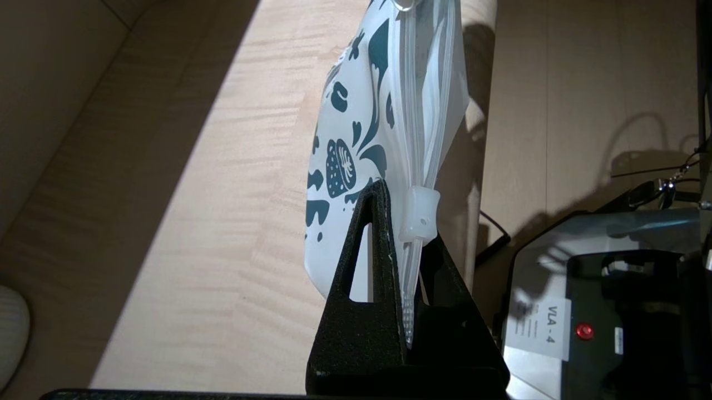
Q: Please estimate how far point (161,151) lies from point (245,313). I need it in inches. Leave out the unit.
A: 6.3
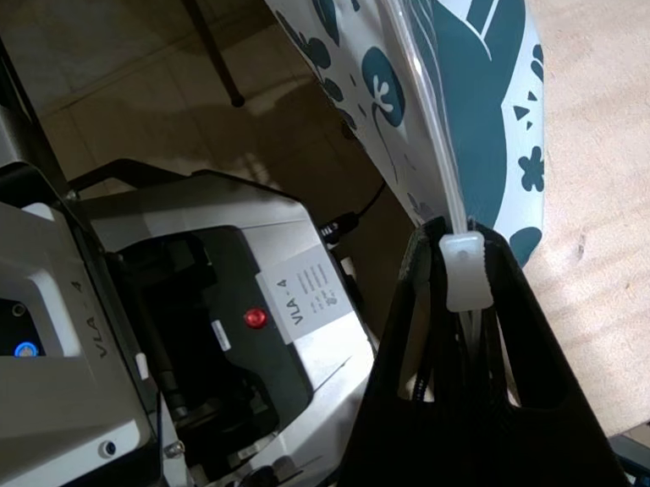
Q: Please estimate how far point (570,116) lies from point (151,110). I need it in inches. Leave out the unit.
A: 39.9
